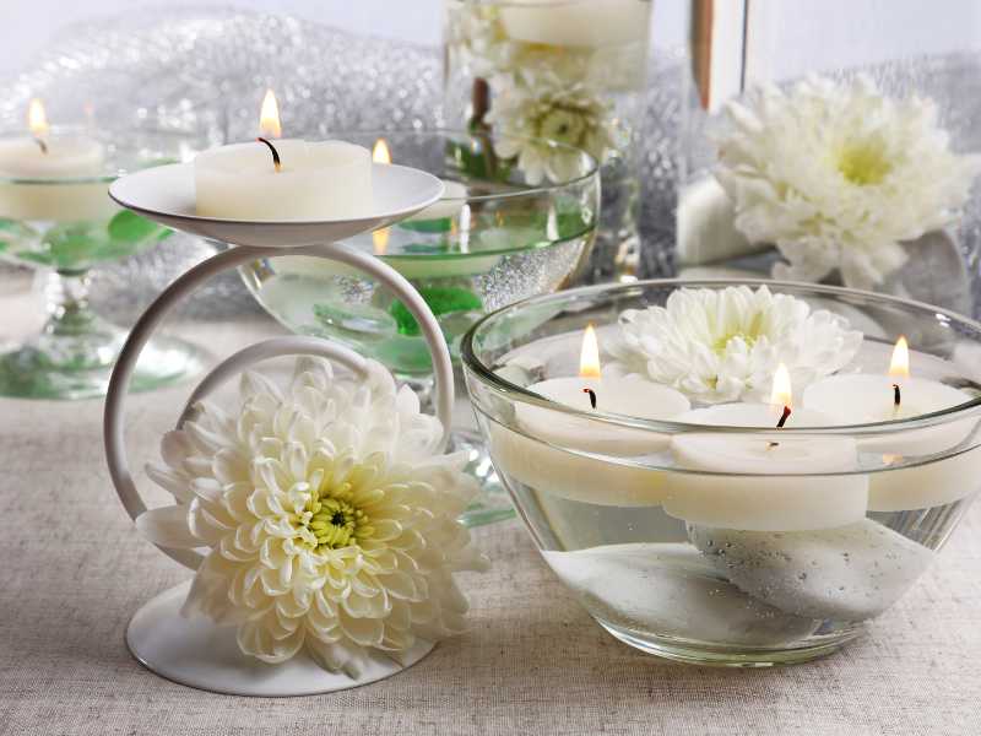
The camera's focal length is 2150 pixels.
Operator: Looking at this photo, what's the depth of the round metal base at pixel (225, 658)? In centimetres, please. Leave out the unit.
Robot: 51.0
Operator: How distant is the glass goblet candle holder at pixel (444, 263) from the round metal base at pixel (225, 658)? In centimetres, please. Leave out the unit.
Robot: 13.5
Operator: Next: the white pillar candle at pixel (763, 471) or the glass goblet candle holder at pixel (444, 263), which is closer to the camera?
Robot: white pillar candle
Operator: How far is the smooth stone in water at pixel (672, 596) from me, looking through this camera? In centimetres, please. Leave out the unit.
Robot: 49.1
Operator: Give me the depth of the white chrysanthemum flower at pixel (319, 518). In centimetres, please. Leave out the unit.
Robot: 50.0
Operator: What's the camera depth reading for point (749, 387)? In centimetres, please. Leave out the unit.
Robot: 52.1
